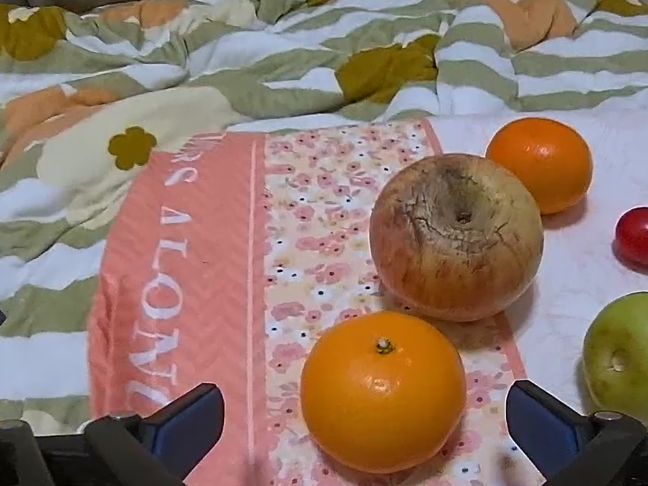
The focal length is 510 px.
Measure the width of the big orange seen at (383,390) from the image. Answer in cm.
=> 5.8
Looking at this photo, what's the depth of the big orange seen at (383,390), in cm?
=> 15.9
